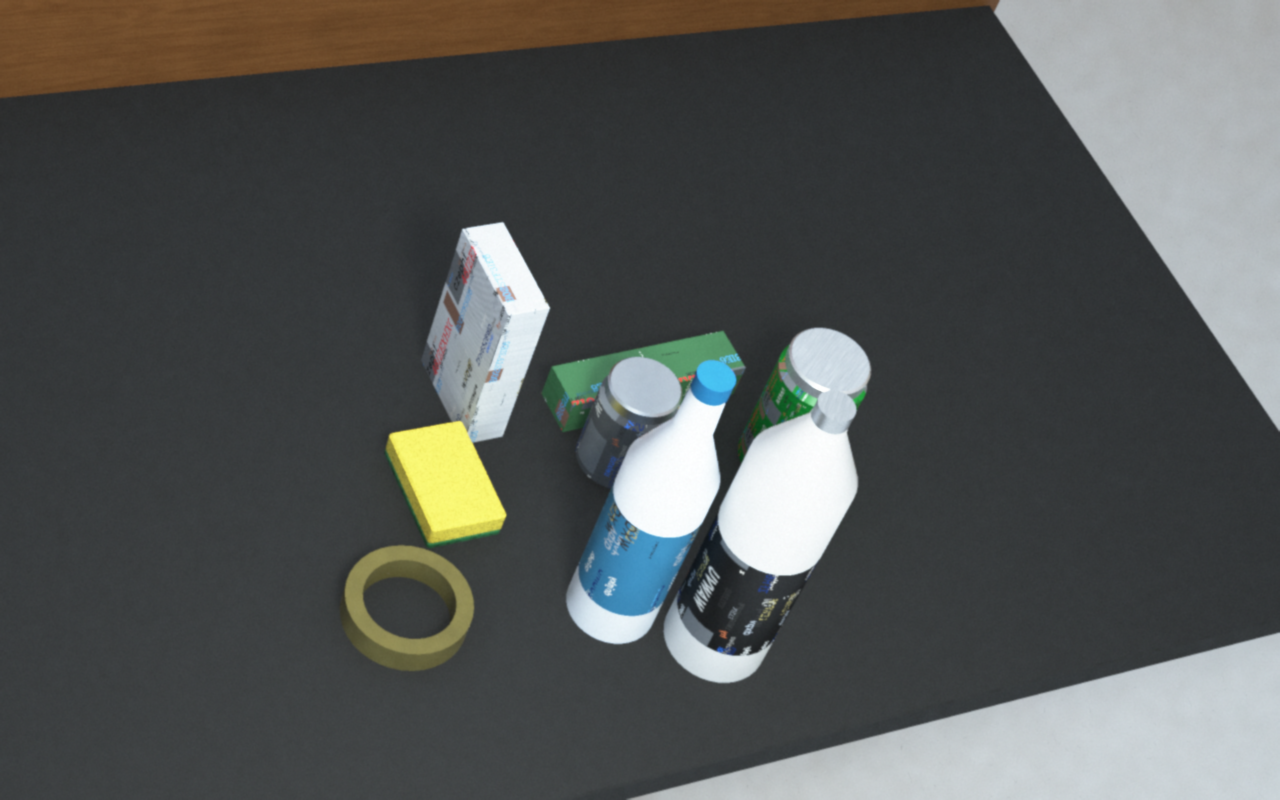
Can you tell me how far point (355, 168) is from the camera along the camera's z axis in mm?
2222

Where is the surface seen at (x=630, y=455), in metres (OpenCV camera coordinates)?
(-0.007, 0.043, 1.836)

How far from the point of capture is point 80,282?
6.713 ft

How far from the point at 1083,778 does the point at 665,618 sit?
1093mm

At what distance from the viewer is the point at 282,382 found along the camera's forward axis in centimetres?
203.7

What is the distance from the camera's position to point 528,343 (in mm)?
1967

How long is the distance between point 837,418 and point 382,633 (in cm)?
40.5

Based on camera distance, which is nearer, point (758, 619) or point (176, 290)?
point (758, 619)

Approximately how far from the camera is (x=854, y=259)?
7.639 feet

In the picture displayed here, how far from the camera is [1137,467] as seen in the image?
225.3 centimetres

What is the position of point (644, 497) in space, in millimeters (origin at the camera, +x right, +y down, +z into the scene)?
(3, 74, 1822)

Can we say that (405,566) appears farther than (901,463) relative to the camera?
No

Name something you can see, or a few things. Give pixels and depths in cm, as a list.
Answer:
- jar [625, 414]: 198.8 cm
- sponge [444, 484]: 198.0 cm

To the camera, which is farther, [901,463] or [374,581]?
[901,463]

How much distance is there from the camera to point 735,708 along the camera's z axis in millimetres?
1950

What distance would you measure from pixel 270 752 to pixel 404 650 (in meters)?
0.134

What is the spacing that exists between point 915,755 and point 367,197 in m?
1.072

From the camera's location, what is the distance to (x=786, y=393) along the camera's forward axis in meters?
2.026
